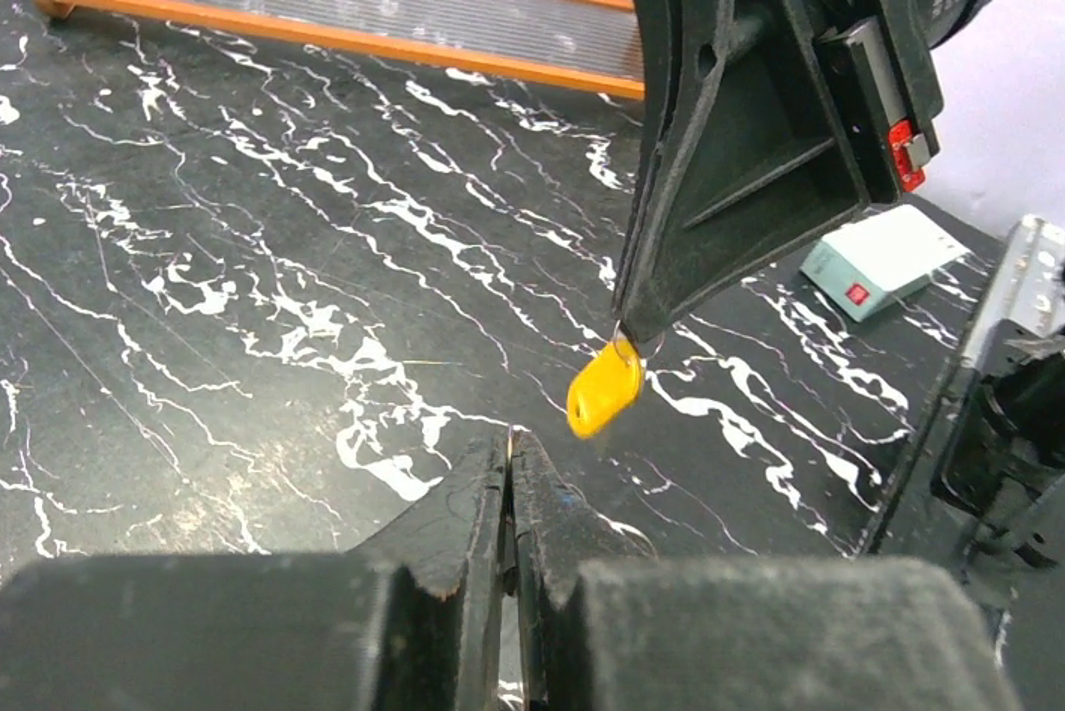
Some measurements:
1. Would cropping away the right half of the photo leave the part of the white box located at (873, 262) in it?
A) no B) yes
A) no
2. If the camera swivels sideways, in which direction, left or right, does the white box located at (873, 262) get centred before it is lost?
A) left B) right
B) right
